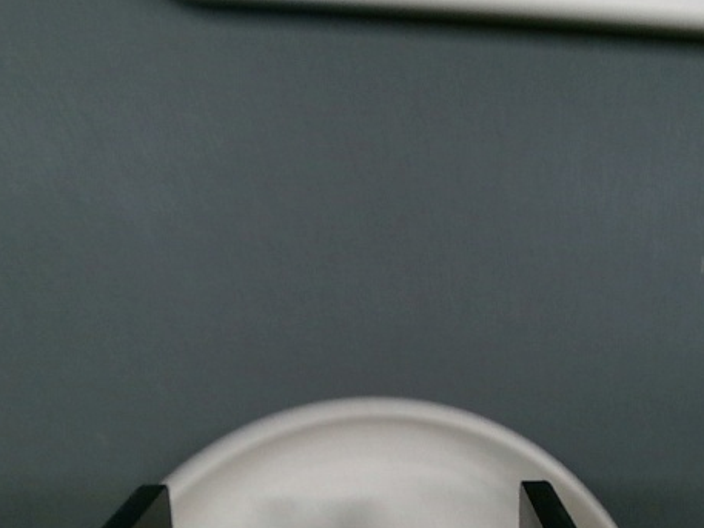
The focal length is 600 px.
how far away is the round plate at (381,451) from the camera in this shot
21.4 cm
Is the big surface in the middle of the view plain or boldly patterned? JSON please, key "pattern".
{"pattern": "plain"}
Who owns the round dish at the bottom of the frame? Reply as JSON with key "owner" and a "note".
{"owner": null, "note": "can't tell from the photo"}
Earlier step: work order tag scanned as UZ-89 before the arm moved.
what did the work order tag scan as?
UZ-89
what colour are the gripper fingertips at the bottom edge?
Black
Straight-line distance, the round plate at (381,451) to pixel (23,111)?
18.4 cm
